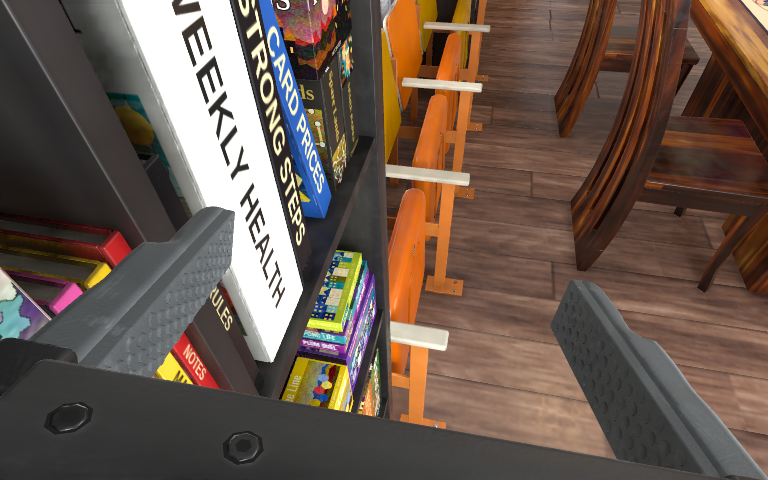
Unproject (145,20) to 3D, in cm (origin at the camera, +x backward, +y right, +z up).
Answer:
(-16.8, -8.8, 8.1)

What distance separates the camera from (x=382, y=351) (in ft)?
2.971

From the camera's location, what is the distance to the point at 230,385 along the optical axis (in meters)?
0.260

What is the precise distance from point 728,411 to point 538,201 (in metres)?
1.036

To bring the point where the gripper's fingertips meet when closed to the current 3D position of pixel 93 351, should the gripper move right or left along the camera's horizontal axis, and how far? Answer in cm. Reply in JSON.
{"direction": "left", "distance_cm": 5.7}

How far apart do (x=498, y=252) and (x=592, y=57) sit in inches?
42.54

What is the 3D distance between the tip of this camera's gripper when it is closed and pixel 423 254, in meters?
1.347

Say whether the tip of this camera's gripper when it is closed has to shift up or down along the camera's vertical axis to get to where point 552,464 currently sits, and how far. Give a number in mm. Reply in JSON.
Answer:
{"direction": "down", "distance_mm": 21}

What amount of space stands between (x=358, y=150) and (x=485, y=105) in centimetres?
232.3

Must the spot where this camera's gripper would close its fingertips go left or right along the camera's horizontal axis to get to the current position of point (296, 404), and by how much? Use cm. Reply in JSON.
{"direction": "left", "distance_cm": 1.8}

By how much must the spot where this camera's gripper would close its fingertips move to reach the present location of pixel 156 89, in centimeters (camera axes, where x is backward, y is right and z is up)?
(-2.8, -9.6, 7.0)

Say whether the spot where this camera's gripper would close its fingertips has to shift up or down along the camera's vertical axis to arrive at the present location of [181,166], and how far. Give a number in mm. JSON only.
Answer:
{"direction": "up", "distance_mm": 44}

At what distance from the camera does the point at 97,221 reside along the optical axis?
0.170 meters

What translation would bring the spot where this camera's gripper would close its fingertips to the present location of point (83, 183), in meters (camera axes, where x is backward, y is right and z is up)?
(-0.003, -0.108, 0.030)

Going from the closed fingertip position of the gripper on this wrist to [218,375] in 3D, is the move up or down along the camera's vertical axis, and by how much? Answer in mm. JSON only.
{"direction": "down", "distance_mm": 65}

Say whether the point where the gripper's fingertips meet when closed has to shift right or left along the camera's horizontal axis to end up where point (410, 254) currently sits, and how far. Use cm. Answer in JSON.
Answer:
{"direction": "right", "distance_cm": 6.3}

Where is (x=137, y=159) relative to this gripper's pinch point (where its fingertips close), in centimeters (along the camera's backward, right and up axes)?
(-1.0, -9.3, 3.9)

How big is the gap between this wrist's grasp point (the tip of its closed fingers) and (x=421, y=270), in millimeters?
1289

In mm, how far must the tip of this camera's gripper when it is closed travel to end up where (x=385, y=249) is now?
560

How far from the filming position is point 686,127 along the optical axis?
5.384ft
